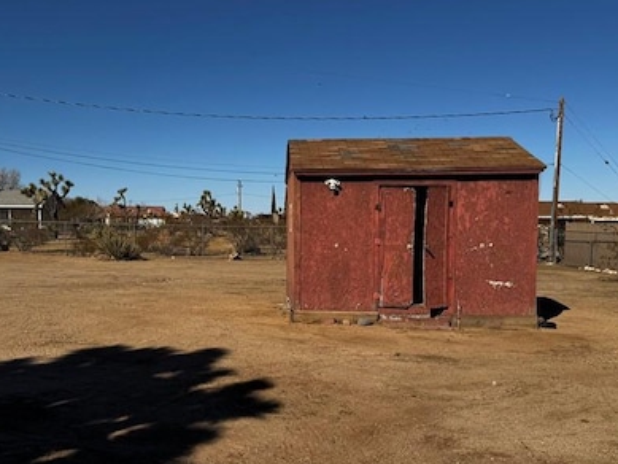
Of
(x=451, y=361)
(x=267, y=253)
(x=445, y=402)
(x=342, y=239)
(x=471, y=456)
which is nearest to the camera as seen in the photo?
(x=471, y=456)

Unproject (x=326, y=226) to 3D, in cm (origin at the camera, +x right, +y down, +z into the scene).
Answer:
(29, -9, 1190)

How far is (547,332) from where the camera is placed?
11398 mm

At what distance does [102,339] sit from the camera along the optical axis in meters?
9.67

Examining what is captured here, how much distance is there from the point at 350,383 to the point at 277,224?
29.8 metres

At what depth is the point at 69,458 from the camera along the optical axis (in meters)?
4.78

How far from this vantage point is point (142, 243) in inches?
1378

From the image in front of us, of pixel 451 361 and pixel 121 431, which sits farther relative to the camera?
pixel 451 361

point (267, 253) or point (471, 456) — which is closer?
point (471, 456)

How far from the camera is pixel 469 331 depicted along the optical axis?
11398mm

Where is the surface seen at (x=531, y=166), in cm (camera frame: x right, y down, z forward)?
(369, -108, 1175)

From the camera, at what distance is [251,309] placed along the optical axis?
13.2m

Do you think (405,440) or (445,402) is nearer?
(405,440)

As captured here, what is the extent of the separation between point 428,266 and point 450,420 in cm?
588

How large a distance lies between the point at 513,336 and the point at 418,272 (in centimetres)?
201

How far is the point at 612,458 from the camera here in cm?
545

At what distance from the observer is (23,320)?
11.0 m

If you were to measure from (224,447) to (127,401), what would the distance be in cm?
165

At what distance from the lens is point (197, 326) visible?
10870 millimetres

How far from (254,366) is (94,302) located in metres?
6.78

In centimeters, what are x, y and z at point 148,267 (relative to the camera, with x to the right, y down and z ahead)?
(-613, 136, 2485)

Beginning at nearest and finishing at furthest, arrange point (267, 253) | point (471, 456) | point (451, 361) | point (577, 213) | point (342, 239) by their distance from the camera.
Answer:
point (471, 456)
point (451, 361)
point (342, 239)
point (267, 253)
point (577, 213)

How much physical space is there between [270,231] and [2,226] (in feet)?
49.1
